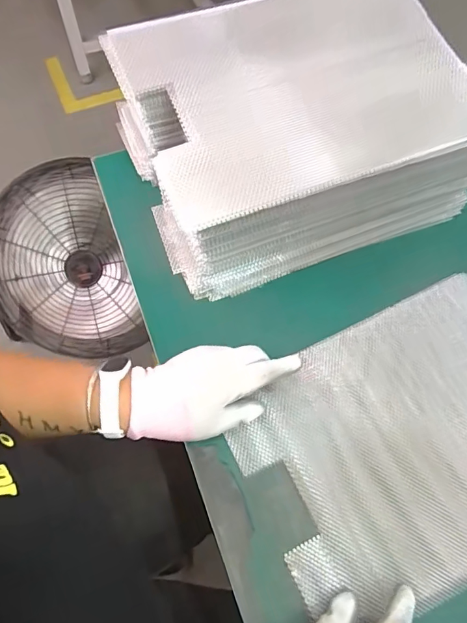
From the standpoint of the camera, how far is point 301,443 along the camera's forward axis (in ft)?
1.51

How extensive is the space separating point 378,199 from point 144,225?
0.67 metres

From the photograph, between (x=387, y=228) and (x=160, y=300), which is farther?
(x=160, y=300)

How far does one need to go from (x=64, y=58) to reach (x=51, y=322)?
1.18 meters

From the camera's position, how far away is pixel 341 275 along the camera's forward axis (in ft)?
3.35

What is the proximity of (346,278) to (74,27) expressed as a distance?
1.35 m

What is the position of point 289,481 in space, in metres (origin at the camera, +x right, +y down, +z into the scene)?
(0.054, 0.162, 0.437)

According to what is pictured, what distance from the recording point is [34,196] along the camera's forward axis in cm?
97.1

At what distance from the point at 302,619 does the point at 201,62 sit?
1.706ft

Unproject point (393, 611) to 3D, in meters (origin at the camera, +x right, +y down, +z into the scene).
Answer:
(0.128, 0.239, 0.365)

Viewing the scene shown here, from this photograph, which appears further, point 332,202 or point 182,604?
point 182,604

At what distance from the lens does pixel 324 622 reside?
0.38m

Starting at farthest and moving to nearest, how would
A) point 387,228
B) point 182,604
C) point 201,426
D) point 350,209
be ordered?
point 182,604 > point 387,228 > point 350,209 > point 201,426

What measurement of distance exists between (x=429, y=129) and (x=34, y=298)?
2.823 feet

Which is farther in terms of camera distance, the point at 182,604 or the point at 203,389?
the point at 182,604

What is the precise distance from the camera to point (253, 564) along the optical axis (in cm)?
41.5

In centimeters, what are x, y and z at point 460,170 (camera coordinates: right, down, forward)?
(23.7, -14.7, 49.0)

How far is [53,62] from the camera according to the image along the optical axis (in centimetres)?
165.7

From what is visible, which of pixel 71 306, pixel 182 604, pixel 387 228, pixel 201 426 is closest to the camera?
pixel 201 426

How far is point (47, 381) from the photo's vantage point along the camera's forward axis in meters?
0.41

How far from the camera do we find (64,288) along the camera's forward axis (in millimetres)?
1013

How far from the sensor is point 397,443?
18.02 inches

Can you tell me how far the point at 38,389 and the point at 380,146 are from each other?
0.38 meters
